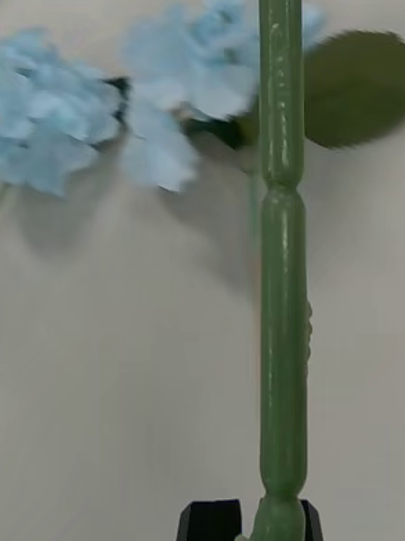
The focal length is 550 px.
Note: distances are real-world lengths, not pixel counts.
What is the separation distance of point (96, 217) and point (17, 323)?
0.111 meters

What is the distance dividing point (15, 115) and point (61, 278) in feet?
0.432

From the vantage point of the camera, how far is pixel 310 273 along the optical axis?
1.074 ft

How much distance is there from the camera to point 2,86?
42.1 cm

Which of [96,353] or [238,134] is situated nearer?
[238,134]

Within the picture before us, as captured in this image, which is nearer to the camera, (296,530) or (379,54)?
(296,530)

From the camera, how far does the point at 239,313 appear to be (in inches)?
13.67

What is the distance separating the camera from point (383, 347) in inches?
11.43

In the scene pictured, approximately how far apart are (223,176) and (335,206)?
9.2cm

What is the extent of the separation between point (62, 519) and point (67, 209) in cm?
24.0

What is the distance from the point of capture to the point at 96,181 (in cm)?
46.2

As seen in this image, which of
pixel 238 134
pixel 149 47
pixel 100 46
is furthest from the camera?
pixel 100 46

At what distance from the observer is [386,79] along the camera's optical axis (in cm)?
31.1

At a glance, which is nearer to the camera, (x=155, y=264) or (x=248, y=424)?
(x=248, y=424)

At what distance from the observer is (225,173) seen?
38.6 centimetres

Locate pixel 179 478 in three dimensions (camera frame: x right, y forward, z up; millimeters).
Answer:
(-14, 339, -127)

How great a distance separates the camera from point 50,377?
425 millimetres

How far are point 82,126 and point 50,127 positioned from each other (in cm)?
2.4

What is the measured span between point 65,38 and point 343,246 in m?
0.392

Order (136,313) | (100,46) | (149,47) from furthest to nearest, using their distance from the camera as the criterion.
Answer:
(100,46) > (136,313) > (149,47)

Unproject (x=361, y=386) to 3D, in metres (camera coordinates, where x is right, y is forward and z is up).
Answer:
(0.086, 0.292, -0.063)

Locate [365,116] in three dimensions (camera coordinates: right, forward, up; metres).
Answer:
(0.101, 0.328, 0.095)

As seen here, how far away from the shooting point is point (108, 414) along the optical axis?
38.4cm
